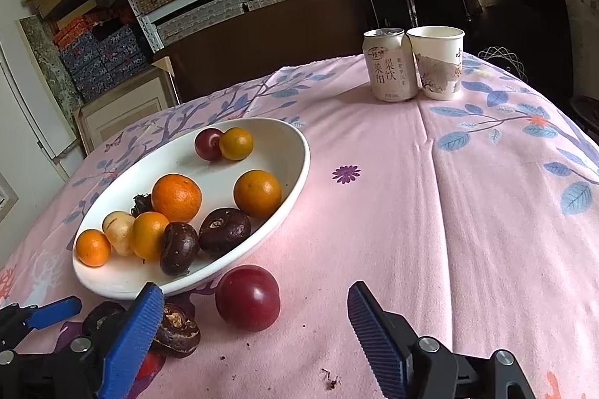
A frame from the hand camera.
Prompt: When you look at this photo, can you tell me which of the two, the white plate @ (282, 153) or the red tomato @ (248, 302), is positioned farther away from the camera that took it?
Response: The white plate

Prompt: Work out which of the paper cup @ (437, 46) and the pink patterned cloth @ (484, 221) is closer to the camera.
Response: The pink patterned cloth

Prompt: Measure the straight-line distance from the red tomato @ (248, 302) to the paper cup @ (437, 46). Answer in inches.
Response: 12.5 in

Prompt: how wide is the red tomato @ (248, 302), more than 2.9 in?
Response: No

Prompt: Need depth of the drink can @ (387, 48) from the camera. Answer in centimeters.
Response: 27.7 cm

